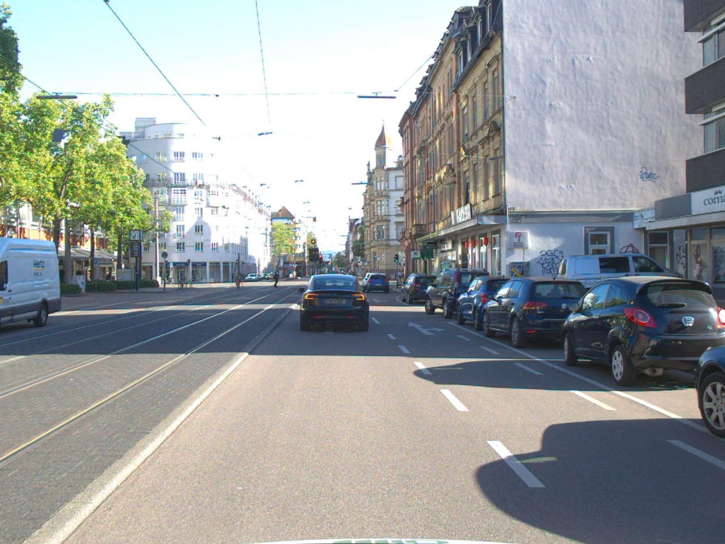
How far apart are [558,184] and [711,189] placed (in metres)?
10.0

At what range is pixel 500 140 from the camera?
118 feet

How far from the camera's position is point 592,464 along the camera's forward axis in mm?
6459

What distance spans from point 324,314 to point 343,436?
36.1 ft

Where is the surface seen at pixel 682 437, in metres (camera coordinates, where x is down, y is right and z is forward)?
(1.61, 3.27, 7.53)

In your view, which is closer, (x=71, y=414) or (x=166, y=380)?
(x=71, y=414)

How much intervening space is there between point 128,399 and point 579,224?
29144 mm

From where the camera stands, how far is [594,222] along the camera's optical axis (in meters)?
35.0

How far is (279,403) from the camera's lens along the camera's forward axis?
909cm

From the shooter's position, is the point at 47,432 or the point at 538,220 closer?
the point at 47,432

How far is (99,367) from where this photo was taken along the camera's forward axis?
12188mm

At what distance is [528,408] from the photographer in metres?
9.01

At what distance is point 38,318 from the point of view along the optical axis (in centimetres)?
2370

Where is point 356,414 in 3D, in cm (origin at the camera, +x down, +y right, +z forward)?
(158, -7, 852)

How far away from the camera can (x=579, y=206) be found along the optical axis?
3499 centimetres

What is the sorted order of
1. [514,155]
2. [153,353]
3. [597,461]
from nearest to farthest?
[597,461]
[153,353]
[514,155]

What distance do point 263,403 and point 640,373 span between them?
5.02 meters

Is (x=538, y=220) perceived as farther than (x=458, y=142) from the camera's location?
No

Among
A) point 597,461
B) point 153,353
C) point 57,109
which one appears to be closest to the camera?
point 597,461

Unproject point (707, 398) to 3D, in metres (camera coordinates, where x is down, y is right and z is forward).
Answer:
(1.22, 3.49, 7.46)

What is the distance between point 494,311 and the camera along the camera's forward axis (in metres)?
17.7

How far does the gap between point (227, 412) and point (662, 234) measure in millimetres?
31192

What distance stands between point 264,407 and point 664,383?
5229 millimetres
